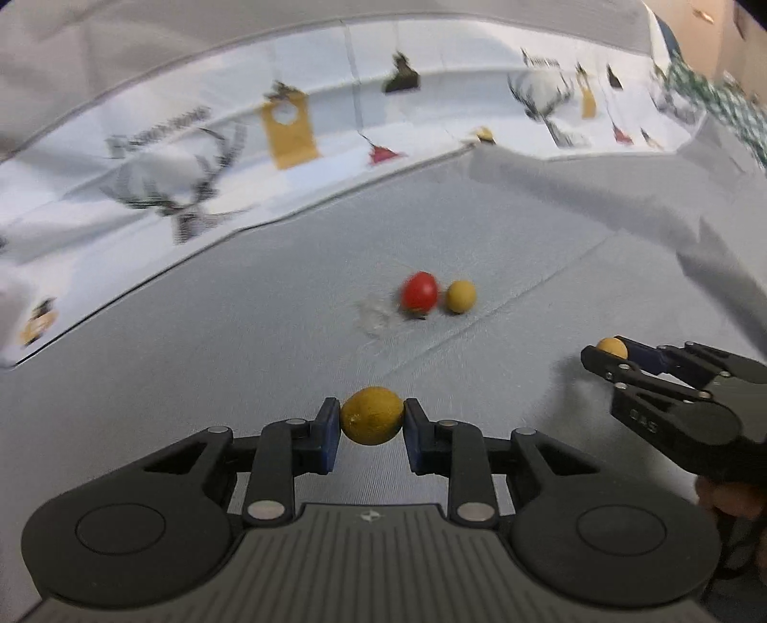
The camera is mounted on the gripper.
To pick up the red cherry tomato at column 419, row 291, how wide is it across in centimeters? roughly 2.9cm
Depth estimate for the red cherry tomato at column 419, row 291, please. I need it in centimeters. roughly 27.2cm
